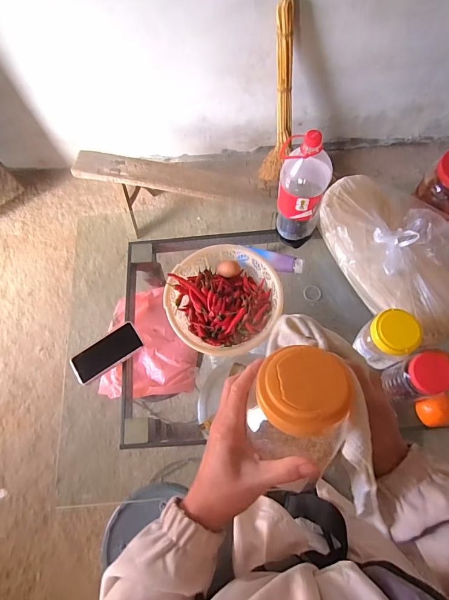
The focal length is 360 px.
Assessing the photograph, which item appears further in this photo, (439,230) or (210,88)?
(210,88)

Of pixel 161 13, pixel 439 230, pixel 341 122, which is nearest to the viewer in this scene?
pixel 439 230

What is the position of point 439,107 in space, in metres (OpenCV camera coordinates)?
(0.936, -0.838, 1.569)

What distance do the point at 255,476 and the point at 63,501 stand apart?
121.4 centimetres

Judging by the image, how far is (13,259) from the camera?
1.64 meters

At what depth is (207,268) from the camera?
872mm

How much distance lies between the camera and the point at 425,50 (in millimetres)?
1332

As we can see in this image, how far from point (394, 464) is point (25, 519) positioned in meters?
1.39

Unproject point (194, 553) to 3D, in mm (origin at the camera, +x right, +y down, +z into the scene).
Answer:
(-27, 231, 328)

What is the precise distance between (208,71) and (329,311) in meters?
1.06

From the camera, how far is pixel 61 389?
4.558 feet

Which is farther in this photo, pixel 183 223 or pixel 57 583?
pixel 183 223

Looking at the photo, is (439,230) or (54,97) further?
(54,97)

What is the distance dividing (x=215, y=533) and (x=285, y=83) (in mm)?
1437

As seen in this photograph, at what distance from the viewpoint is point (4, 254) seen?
1.66 metres

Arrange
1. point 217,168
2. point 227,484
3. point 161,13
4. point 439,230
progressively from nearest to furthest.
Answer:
1. point 227,484
2. point 439,230
3. point 161,13
4. point 217,168

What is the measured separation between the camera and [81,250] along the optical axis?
164.9 cm

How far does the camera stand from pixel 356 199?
0.85 meters

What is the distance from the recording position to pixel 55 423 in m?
1.35

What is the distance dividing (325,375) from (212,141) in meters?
1.58

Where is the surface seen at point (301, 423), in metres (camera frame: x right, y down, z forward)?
(0.067, 0.107, 0.313)

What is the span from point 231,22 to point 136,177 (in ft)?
2.07

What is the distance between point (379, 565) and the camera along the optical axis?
1.033 ft
